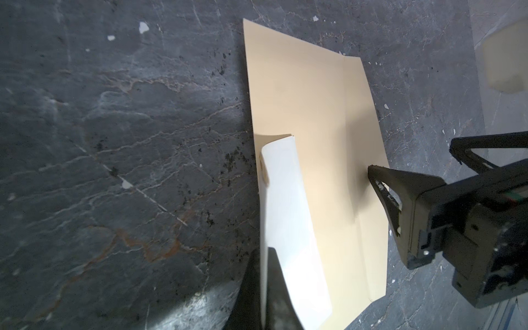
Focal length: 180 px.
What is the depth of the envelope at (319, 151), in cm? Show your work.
Physical span ≈ 23.0 cm
Edge pixels: (292, 37), (358, 315)
Span in the image = √((358 − 292)² + (315 − 37)²) = 286 px
Distance = focal length × physical span ÷ span in the image = 180 × 23.0 ÷ 286 = 14.5 cm
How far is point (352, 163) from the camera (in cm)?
17.1
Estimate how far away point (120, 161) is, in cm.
9.1
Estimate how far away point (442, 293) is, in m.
0.251
